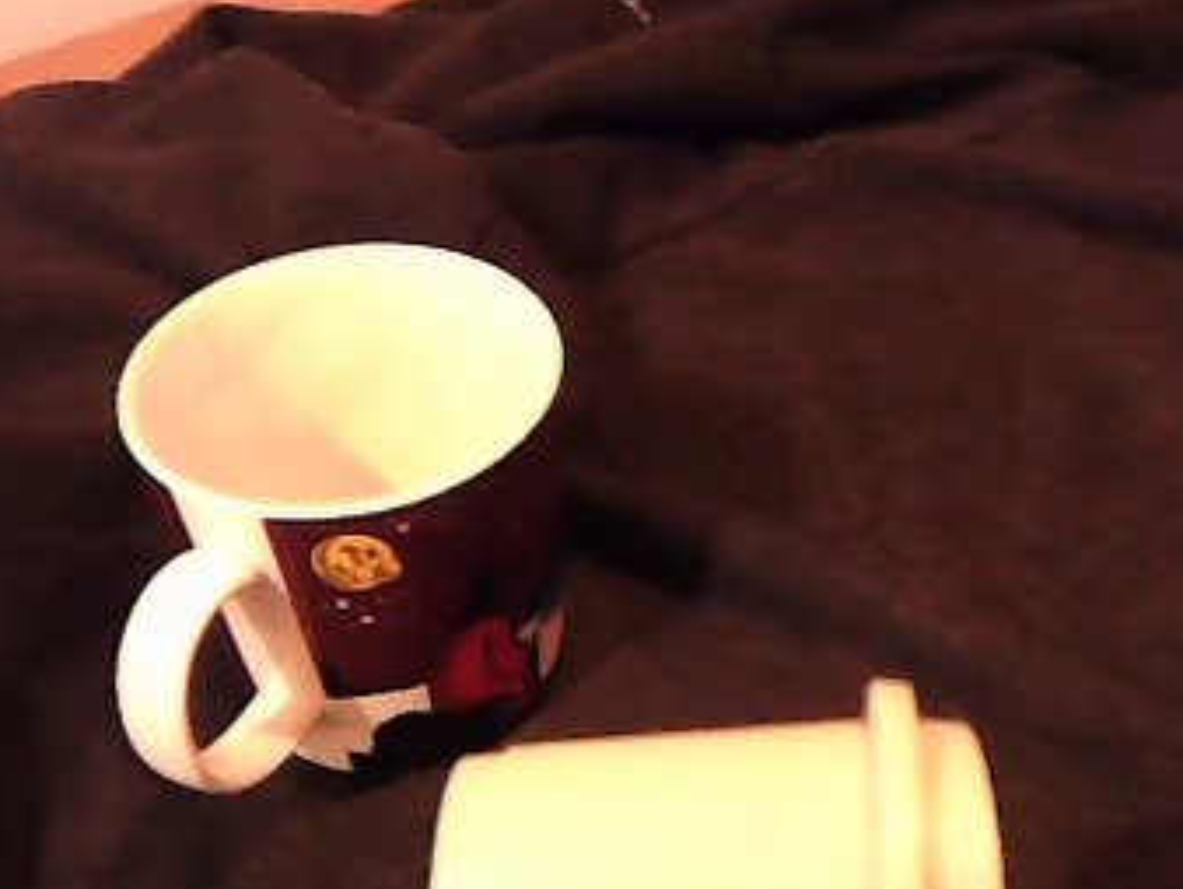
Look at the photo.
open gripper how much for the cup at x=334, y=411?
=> 0.070 m
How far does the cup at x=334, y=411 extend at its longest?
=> 0.103 m
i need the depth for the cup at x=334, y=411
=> 0.321 m
